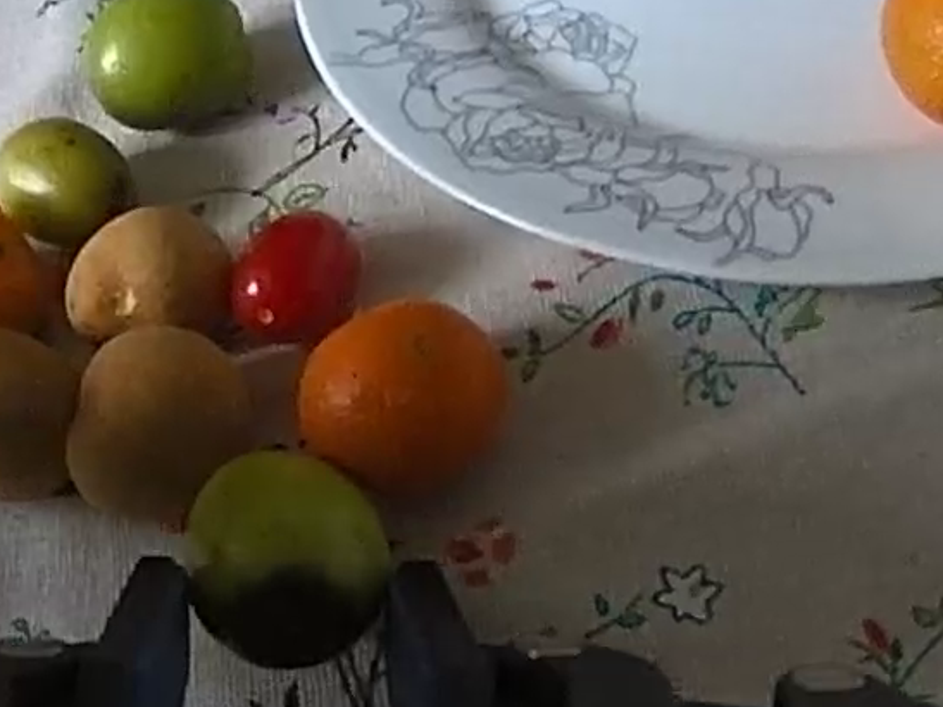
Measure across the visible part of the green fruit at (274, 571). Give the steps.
Physical size: about 2.3 cm
Edges: (221, 642), (344, 478)
Size in pixels = sqrt((344 - 221)^2 + (642 - 478)^2) = 205 px
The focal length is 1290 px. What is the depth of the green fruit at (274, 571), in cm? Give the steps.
Depth = focal length * physical size / size in pixels = 1290 * 2.3 / 205 = 14.5 cm
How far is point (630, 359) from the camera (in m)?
0.196
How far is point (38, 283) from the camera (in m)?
0.223
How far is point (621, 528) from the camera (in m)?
0.178
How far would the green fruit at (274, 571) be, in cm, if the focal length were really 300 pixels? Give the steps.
Depth = focal length * physical size / size in pixels = 300 * 2.3 / 205 = 3.4 cm
